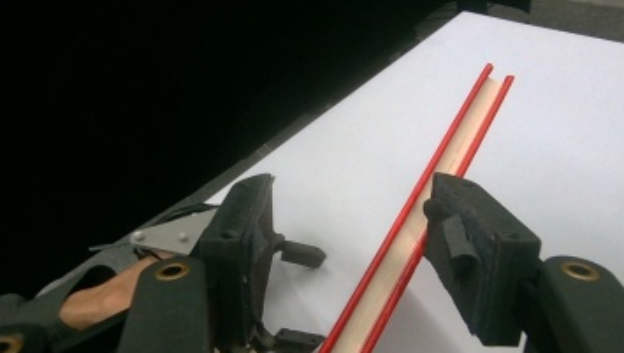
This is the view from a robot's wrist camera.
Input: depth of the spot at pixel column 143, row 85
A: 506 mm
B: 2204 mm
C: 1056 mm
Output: C: 1056 mm
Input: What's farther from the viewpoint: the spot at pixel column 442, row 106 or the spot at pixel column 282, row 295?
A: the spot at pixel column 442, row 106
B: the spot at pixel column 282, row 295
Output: A: the spot at pixel column 442, row 106
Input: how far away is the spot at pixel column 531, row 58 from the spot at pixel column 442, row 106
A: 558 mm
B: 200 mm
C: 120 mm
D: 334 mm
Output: C: 120 mm
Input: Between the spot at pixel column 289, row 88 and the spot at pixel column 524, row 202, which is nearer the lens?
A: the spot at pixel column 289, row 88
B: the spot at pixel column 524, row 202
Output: B: the spot at pixel column 524, row 202
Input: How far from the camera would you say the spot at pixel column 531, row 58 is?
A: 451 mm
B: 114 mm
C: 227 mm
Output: A: 451 mm
